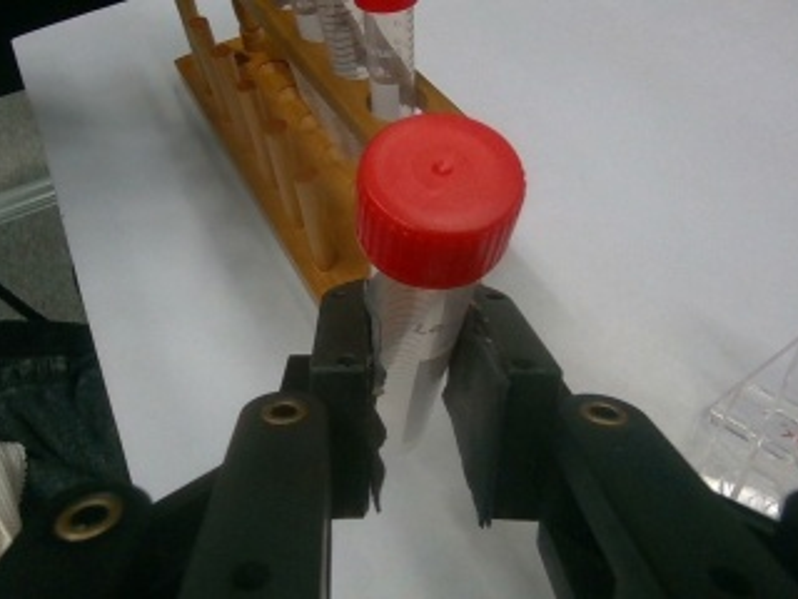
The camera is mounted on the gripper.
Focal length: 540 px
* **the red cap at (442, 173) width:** 1.6 cm
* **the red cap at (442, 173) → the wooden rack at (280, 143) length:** 17.5 cm
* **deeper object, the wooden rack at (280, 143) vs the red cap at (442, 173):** the wooden rack
